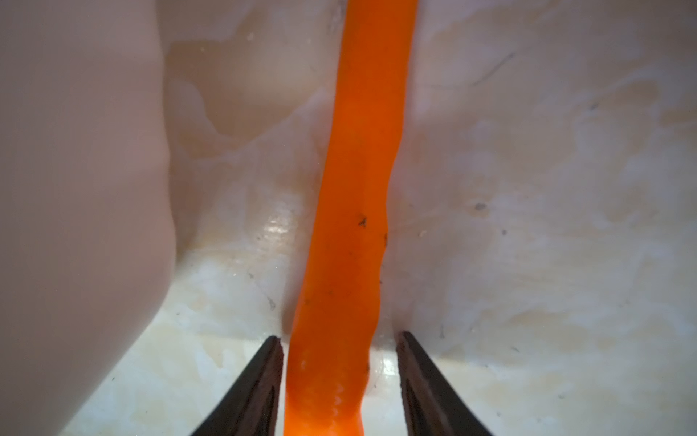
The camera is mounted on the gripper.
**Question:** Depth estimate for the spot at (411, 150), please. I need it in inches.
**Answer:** 2.9 in.

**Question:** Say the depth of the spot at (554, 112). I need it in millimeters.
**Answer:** 68 mm.

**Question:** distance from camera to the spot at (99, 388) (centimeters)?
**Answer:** 12.4 cm.

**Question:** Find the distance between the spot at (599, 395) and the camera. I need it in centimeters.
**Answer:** 10.0 cm.

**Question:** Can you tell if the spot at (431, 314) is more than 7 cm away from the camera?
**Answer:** Yes.

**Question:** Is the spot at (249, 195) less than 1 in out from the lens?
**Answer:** No.

